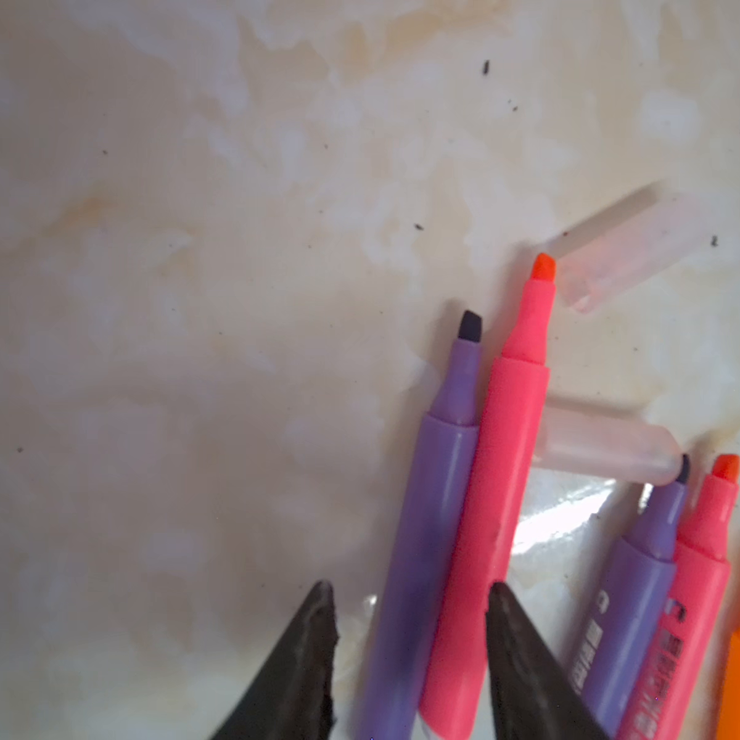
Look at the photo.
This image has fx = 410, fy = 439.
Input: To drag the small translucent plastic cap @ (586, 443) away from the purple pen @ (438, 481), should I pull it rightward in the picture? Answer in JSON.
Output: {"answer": "yes"}
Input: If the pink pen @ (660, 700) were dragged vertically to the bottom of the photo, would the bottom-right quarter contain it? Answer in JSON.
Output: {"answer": "yes"}
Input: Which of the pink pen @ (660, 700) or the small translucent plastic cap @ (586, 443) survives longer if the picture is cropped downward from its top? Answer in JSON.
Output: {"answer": "the pink pen"}
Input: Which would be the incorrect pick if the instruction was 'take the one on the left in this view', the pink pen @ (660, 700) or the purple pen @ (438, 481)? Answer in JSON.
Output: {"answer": "the pink pen"}
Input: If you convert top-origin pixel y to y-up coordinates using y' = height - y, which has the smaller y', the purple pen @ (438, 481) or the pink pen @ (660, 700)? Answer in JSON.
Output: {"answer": "the pink pen"}
